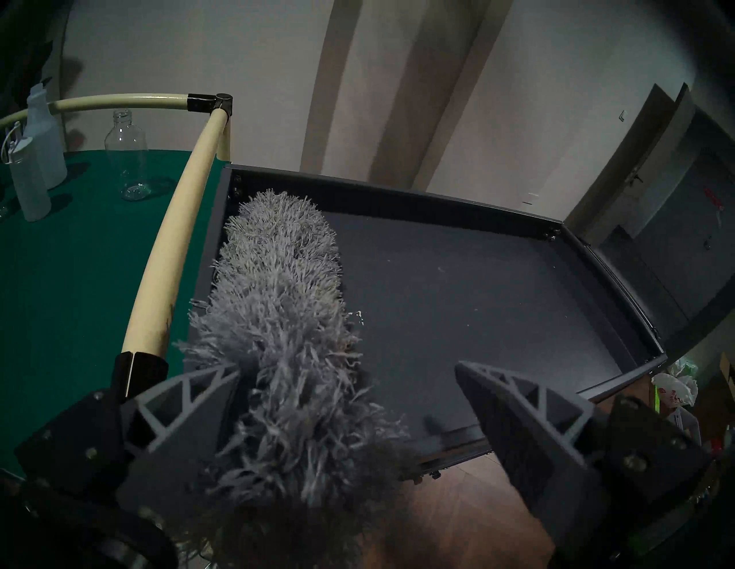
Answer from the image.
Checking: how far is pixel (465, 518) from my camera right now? About 91.5 centimeters
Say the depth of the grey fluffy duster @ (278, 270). About 18.8 centimeters
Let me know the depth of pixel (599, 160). About 222.8 centimeters
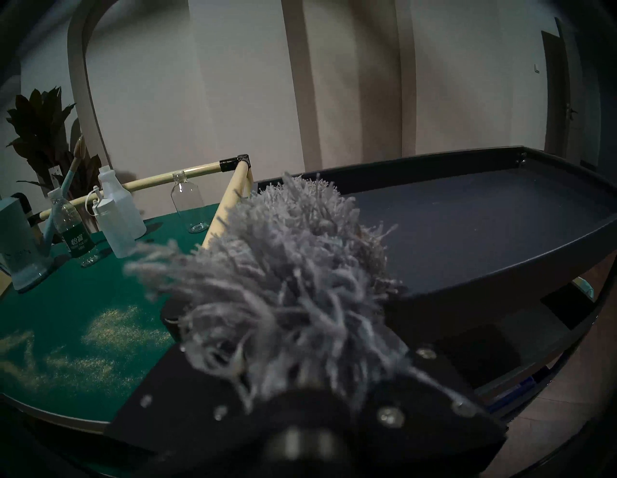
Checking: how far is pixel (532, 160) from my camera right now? About 46.6 centimeters
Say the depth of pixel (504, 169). About 50.4 centimeters
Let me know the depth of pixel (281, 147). About 141.0 centimeters
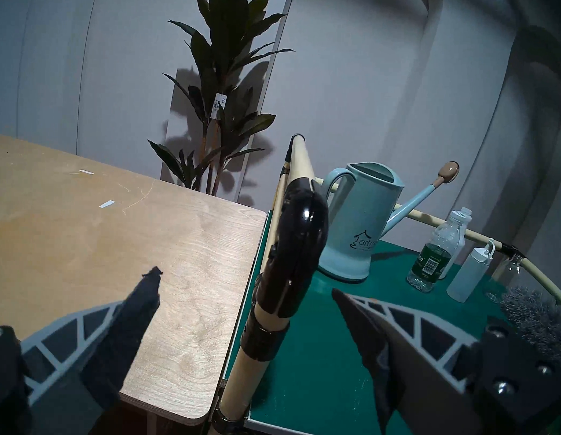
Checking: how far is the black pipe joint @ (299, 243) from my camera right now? About 16.1 centimeters
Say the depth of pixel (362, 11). About 137.9 centimeters
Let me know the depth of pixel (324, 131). About 163.4 centimeters
